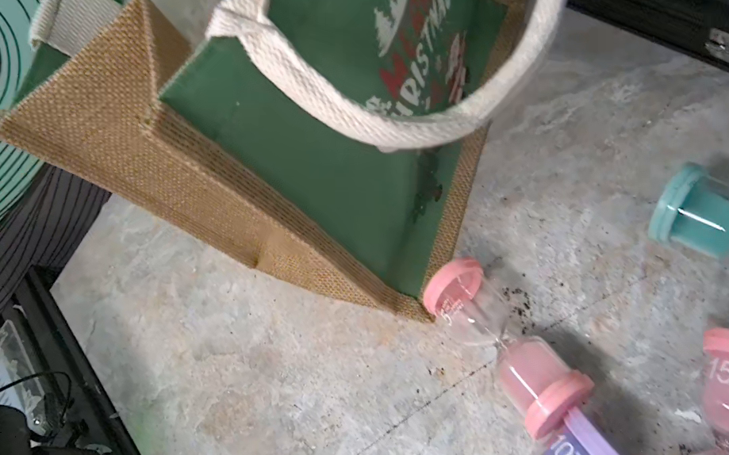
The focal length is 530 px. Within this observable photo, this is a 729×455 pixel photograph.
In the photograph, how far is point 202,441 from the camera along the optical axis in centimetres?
43.7

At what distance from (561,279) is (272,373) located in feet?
0.753

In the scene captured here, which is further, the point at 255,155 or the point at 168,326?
the point at 168,326

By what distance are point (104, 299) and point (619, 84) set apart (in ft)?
1.711

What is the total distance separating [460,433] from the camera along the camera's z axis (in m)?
0.343

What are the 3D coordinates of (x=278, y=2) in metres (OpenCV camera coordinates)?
(-0.033, -0.079, 0.205)

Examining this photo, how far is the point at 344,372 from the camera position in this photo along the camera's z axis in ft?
1.304

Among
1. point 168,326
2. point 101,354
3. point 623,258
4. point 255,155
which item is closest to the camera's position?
point 255,155

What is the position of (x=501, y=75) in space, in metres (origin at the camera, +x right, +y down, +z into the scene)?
(0.056, -0.057, 0.222)

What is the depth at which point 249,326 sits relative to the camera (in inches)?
17.91

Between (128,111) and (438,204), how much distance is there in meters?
0.212

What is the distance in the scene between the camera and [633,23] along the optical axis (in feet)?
1.178

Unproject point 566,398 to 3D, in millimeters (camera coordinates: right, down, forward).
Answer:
(106, 84, 283)

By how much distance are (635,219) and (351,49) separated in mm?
208

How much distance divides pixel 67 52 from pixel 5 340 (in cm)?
50.3

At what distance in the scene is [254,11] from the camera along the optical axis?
19.6 cm

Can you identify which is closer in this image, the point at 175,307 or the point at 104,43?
the point at 104,43

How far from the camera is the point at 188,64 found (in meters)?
0.197

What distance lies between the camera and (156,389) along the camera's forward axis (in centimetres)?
48.2

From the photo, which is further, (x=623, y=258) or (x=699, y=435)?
(x=623, y=258)

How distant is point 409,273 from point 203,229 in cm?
15.4

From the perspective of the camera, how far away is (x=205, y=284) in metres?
0.500

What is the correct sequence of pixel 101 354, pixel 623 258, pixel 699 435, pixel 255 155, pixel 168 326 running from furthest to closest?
1. pixel 101 354
2. pixel 168 326
3. pixel 623 258
4. pixel 699 435
5. pixel 255 155
